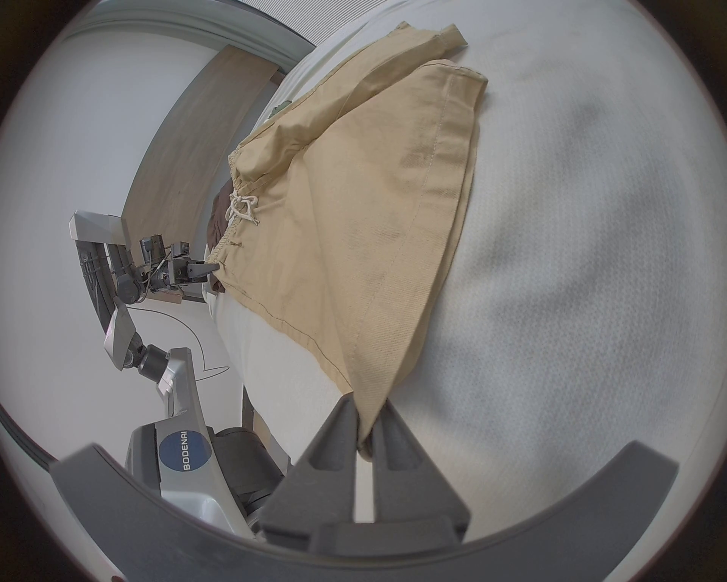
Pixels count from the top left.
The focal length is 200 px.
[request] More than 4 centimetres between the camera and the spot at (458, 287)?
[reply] Yes
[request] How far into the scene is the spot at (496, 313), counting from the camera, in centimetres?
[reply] 7.6 centimetres
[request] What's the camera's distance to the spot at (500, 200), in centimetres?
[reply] 7.8 centimetres
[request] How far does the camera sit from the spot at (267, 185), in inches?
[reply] 12.0 inches
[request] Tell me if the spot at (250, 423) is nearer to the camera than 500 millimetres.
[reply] No
